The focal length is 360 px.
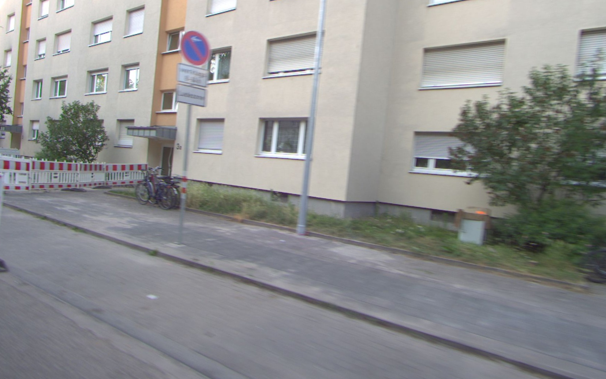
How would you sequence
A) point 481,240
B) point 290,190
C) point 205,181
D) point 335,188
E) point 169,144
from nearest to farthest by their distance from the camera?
point 481,240, point 335,188, point 290,190, point 205,181, point 169,144

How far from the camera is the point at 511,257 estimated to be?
25.6 feet

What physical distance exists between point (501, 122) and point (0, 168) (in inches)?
532

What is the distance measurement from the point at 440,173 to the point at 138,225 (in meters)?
9.49

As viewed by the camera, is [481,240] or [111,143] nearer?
[481,240]

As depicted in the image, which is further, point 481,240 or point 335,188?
point 335,188

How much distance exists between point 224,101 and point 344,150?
5.78 metres

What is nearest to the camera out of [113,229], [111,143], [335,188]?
[113,229]

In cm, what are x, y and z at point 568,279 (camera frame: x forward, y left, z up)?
(666, -478, -155)

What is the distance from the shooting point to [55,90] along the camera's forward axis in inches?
935

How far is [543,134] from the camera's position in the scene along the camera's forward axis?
8937 millimetres

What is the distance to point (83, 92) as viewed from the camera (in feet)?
68.7

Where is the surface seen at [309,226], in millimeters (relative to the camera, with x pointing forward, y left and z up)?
(9554, -162, -942)

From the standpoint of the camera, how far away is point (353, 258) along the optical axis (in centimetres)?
701

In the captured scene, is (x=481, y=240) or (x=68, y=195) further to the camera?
(x=68, y=195)

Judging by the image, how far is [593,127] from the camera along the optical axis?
8947 millimetres

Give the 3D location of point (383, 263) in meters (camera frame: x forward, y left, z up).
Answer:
(6.80, -1.50, -1.33)

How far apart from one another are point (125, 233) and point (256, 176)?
6600mm

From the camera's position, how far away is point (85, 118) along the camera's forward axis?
16.8 m

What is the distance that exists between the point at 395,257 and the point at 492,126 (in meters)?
4.06

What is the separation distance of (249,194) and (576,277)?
825cm

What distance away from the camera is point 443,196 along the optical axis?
39.6 ft

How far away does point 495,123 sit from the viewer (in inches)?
330
